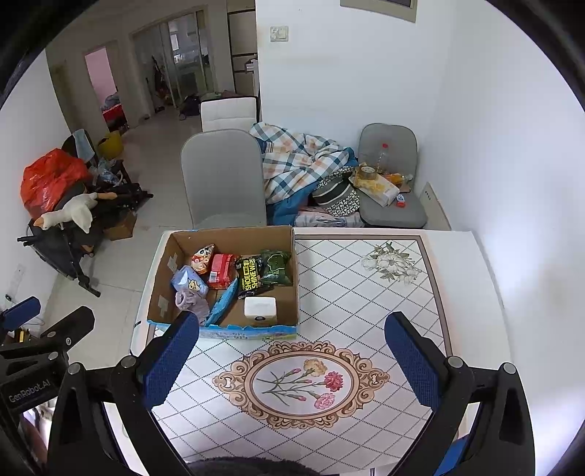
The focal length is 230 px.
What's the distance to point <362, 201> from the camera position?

The distance between the lens and point <362, 201> is 118.7 cm.

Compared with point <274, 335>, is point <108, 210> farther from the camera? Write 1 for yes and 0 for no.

1

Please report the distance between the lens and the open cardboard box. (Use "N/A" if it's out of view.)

The open cardboard box sits 49.9 cm from the camera.

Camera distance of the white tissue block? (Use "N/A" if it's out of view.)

From the viewpoint of this photo, the white tissue block is 44.0 cm away.

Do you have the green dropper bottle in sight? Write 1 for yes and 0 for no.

0

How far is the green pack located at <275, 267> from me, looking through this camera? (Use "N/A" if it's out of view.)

The distance between the lens and the green pack located at <275, 267> is 54.4 cm.

